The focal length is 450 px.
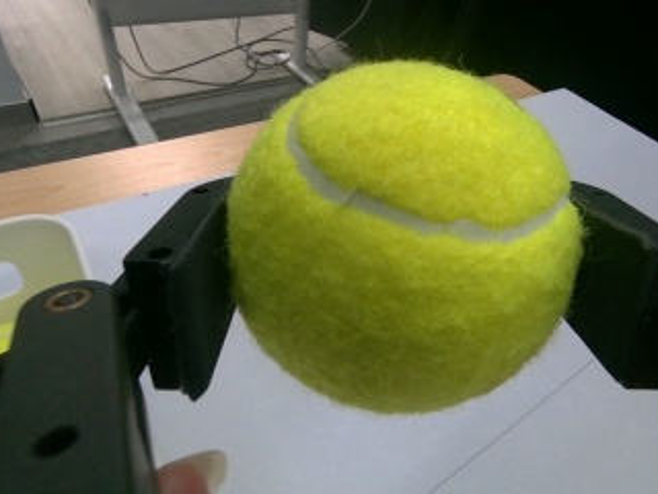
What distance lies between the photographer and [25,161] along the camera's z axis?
1501 millimetres

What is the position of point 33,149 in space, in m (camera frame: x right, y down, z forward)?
(-0.975, -0.324, 1.551)

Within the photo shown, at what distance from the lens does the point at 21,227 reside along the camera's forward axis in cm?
22.2

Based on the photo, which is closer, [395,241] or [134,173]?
[395,241]

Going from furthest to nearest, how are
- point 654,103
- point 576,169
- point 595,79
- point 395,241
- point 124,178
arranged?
point 595,79 → point 654,103 → point 576,169 → point 124,178 → point 395,241

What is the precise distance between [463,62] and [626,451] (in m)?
1.60

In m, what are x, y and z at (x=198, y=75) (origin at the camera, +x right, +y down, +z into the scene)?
(-0.588, -0.779, 2.069)

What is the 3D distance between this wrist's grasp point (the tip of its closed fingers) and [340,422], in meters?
0.18

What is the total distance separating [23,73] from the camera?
190.1cm

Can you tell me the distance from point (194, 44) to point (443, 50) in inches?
50.92

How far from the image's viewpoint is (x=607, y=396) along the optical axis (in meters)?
0.28

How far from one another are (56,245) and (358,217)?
0.678 ft

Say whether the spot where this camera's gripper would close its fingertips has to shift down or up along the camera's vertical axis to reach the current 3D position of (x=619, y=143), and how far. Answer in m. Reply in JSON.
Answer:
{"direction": "up", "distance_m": 0.131}

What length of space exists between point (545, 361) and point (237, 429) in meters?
0.21

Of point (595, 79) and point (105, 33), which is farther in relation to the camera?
point (105, 33)

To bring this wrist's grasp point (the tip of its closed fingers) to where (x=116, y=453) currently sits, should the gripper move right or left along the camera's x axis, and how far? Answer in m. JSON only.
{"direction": "left", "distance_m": 0.036}

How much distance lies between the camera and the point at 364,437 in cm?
25.1

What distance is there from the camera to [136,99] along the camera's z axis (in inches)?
72.52

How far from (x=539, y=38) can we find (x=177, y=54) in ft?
5.39

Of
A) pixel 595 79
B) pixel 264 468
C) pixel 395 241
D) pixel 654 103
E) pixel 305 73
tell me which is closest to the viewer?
pixel 395 241

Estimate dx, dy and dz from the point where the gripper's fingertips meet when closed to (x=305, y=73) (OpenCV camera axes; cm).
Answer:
(-12.3, -82.7, 204.2)

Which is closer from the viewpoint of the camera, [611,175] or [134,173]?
[134,173]

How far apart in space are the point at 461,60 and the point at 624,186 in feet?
4.22

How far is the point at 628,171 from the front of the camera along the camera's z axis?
0.50 meters

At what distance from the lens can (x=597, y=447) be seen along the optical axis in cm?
25.9

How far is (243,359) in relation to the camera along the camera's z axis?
0.28m

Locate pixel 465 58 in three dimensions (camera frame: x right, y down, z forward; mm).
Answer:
(516, -710, 1644)
